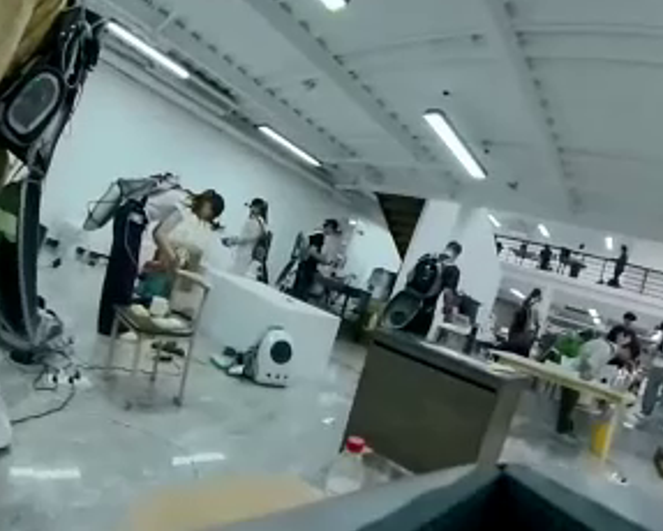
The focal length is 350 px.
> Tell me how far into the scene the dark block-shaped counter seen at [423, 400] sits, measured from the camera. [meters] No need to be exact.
1.51
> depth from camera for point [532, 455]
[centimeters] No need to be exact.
194
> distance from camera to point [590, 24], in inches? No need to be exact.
54
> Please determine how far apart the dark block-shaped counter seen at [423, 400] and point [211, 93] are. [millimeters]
4412
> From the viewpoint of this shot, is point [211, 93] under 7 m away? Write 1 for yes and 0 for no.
1
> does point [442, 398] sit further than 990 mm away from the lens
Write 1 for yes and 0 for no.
1
